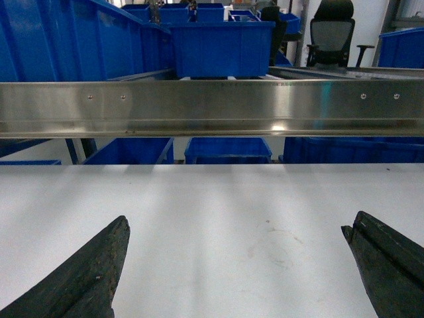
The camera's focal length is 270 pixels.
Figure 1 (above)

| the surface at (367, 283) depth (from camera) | 9 cm |
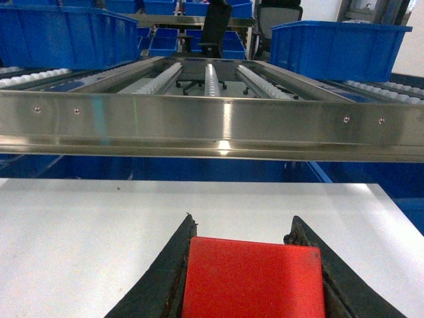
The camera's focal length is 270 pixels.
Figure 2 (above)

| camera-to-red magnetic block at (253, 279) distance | 7 cm |
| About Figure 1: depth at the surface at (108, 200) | 46 cm |
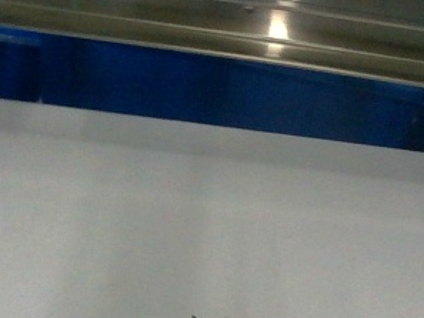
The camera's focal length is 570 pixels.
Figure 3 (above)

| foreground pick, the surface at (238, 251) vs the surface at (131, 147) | The surface at (238, 251) |
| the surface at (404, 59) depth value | 34 cm |
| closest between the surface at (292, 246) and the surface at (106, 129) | The surface at (292, 246) |
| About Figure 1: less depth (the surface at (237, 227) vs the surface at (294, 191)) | The surface at (237, 227) |
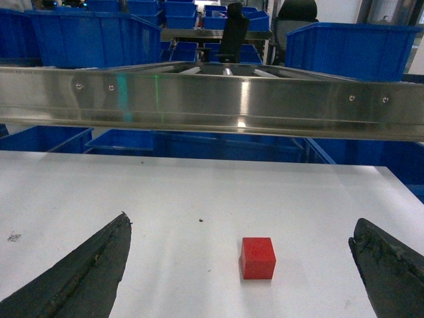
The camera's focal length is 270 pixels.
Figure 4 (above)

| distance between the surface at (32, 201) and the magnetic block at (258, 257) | 37 cm |
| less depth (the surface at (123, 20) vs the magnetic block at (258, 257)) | The magnetic block at (258, 257) |
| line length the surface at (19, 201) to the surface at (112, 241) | 45 cm |
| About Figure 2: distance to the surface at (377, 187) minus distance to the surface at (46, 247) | 16 cm |
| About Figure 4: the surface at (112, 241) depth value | 8 cm |
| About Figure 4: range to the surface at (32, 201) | 43 cm |
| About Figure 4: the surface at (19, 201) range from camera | 42 cm |
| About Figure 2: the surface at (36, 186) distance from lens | 48 cm |
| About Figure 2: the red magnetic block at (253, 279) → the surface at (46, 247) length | 41 cm |
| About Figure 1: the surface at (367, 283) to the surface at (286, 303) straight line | 24 cm |
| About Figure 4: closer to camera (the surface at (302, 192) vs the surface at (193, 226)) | The surface at (193, 226) |
